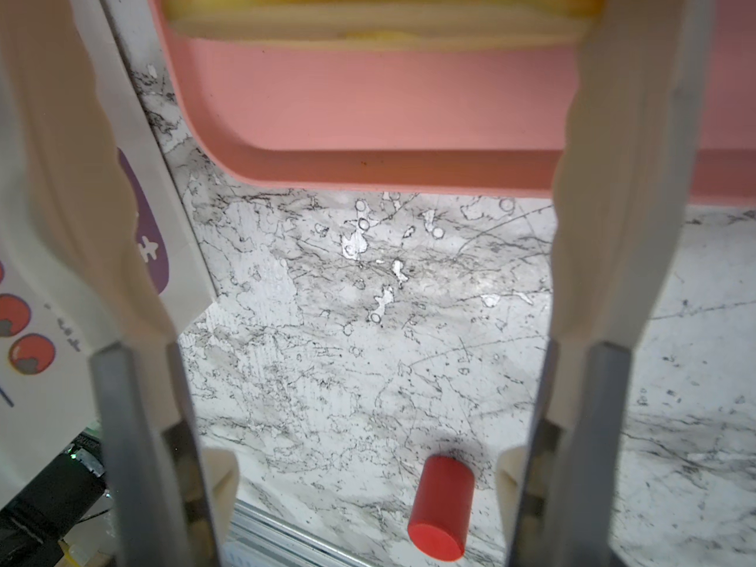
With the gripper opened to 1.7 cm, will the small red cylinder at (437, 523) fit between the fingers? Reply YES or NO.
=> NO
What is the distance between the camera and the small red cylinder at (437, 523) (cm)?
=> about 19.3 cm
